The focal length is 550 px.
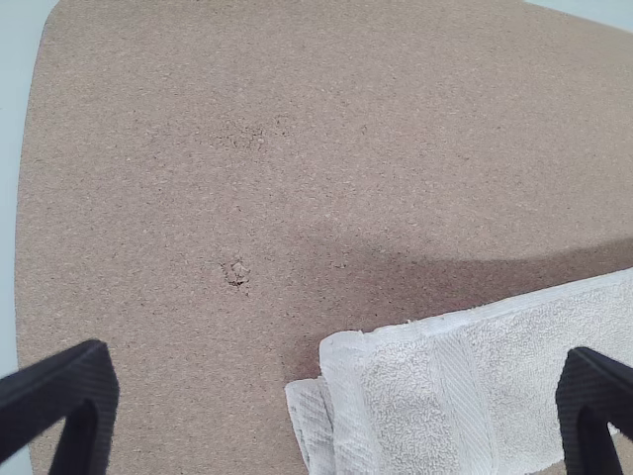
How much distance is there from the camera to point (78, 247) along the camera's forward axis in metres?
0.243

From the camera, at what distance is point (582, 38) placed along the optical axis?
0.354 metres

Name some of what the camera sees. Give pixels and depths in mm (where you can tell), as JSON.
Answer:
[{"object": "speckled brown board", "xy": [149, 198], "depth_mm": 257}, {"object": "woven band", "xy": [464, 397]}, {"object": "white terry towel", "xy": [406, 406], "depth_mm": 256}, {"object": "scuff", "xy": [235, 274], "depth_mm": 262}]

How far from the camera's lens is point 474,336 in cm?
27.0

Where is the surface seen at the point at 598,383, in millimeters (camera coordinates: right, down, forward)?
(34, 18, 62)

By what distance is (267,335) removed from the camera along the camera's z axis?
26.0cm

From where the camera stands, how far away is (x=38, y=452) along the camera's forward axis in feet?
0.711

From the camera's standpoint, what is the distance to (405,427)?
0.254 meters

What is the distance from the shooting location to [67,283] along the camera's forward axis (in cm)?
23.9

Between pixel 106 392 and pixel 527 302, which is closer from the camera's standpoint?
pixel 106 392

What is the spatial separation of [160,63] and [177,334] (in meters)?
0.146

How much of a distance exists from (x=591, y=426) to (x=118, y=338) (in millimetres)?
227

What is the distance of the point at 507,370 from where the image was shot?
0.866ft

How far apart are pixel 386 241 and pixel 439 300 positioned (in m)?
0.042

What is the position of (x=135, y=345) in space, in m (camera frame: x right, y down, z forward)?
(-0.099, 0.047, 0.242)

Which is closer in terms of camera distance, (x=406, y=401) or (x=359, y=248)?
(x=406, y=401)

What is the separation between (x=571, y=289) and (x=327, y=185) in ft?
0.506

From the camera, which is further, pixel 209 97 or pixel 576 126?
pixel 576 126
